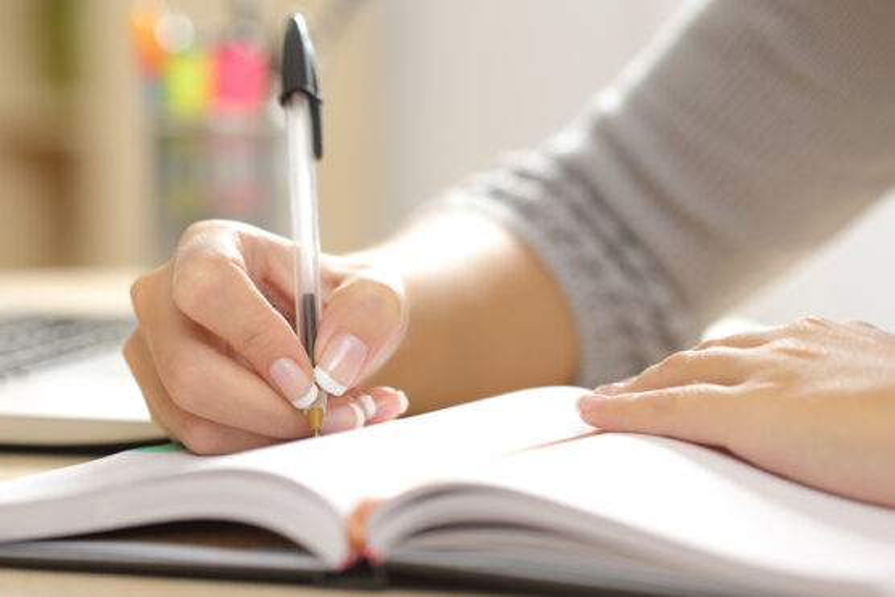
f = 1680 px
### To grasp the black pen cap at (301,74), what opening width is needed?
12 mm.

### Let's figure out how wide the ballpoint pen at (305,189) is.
9 mm.

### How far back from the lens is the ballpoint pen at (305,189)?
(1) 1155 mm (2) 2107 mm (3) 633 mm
3

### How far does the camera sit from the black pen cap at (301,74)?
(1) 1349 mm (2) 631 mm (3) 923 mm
2

